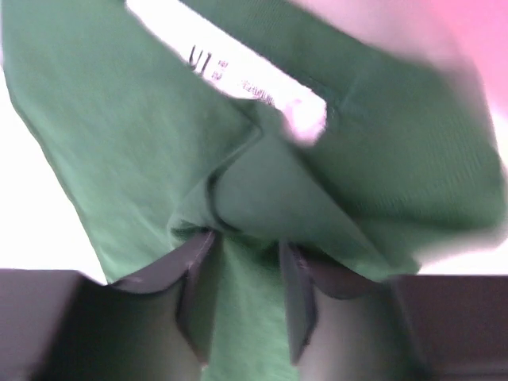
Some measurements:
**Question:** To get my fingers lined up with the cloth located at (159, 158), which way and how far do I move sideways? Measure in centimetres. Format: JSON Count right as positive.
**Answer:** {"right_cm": -4.7}

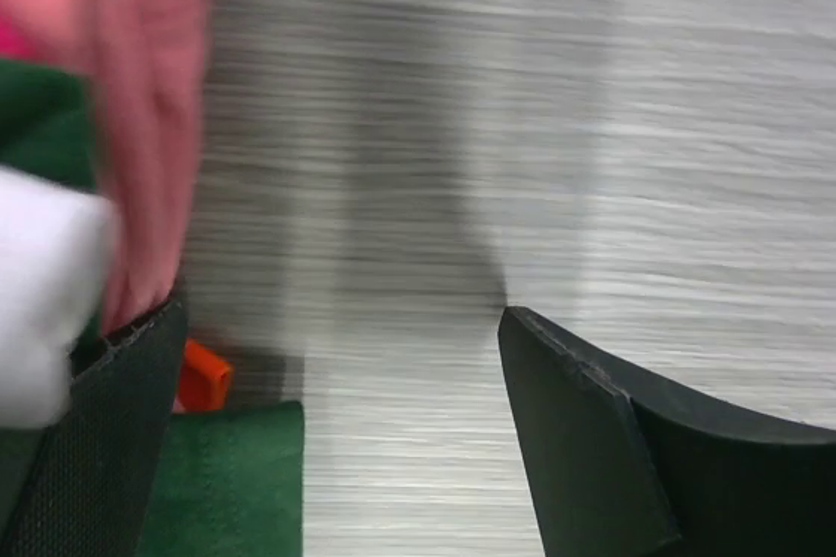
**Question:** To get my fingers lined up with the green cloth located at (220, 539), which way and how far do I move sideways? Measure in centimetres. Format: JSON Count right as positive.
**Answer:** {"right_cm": -3.2}

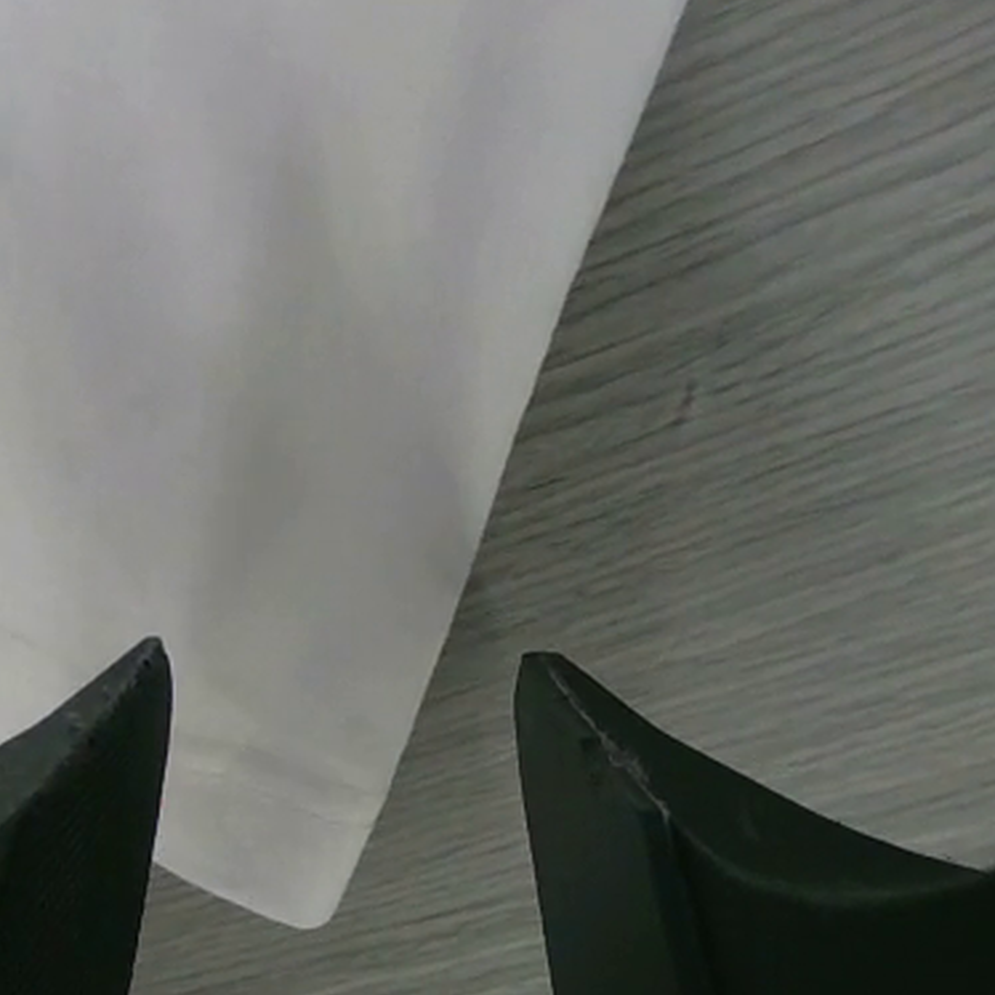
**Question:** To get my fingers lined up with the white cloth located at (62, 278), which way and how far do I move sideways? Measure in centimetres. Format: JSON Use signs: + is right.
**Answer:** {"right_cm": -4.3}

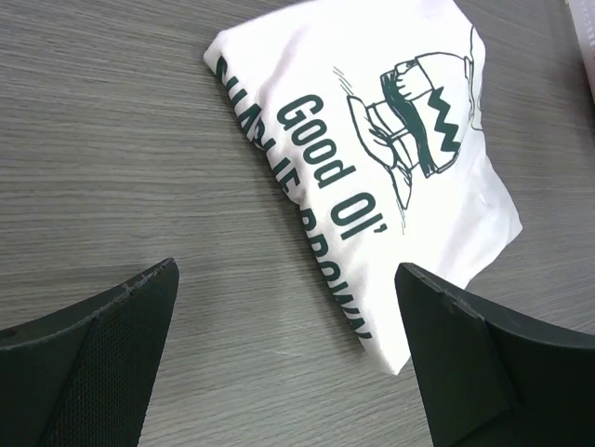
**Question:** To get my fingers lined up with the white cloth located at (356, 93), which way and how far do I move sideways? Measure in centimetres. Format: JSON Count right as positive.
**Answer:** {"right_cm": 4.2}

